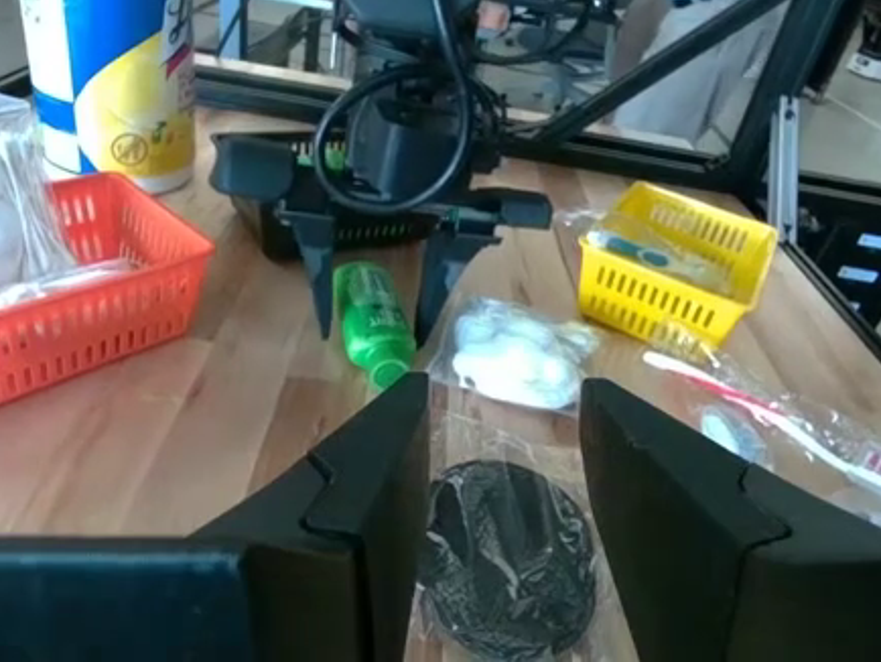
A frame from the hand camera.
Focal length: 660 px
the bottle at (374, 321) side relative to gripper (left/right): Left.
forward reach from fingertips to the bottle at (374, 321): 24.1 cm.
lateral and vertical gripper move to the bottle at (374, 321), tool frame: Left: 5.1 cm, then down: 7.9 cm.
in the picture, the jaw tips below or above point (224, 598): Above.
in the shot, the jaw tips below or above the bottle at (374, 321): Below.
